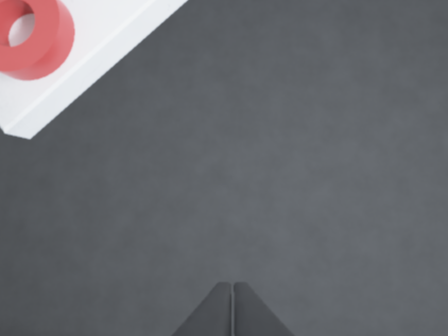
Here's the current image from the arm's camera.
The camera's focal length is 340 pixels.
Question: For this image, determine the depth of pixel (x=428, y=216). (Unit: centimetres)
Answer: ~80.2 centimetres

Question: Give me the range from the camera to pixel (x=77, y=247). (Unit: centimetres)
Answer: ~86.4 centimetres

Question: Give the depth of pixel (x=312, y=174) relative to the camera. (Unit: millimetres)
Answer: ~829 millimetres

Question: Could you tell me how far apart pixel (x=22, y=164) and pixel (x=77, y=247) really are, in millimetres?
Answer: ~266 millimetres

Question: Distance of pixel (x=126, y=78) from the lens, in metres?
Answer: ~0.882 metres

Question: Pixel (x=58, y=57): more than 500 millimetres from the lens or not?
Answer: no

